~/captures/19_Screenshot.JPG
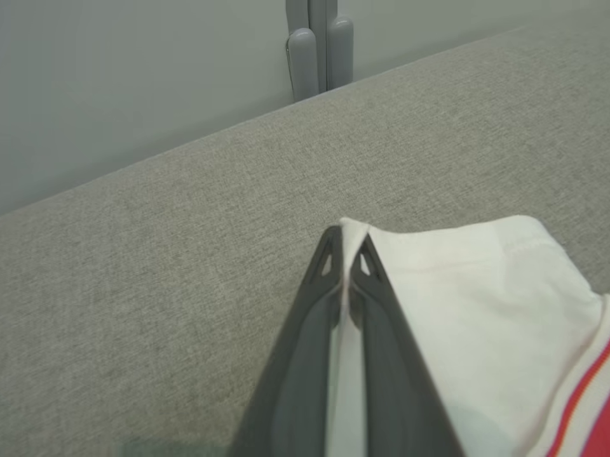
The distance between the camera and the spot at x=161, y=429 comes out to 0.117 m.
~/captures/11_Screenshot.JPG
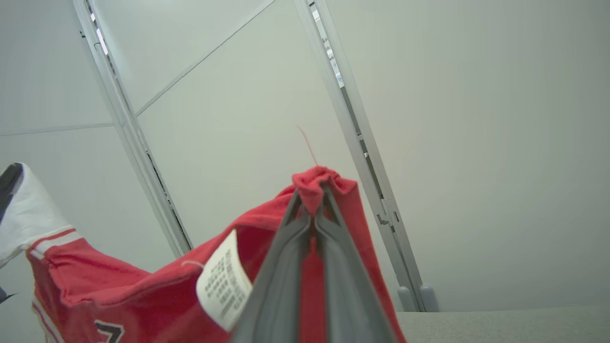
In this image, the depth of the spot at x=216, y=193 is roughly 1.019 m.
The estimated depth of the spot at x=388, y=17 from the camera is 0.616 m.
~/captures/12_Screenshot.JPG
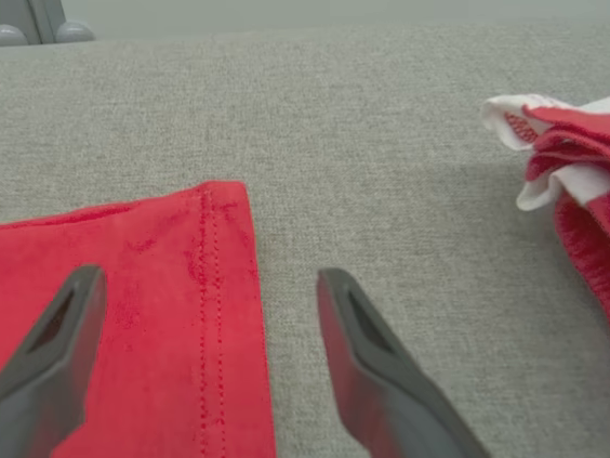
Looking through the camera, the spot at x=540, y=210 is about 0.198 m away.
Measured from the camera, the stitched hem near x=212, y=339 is 0.146 m away.
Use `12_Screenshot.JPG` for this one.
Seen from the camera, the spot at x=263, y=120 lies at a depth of 0.222 m.
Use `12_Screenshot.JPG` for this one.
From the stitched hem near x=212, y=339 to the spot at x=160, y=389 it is 0.020 m.
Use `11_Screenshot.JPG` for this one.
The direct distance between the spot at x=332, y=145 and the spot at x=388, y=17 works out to 0.380 m.
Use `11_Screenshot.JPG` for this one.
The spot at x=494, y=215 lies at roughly 0.608 m from the camera.
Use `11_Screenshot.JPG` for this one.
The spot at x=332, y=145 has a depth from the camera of 0.757 m.
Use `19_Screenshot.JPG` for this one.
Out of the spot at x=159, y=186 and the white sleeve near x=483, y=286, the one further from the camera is the spot at x=159, y=186.
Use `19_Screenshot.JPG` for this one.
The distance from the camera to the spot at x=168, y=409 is 0.120 m.
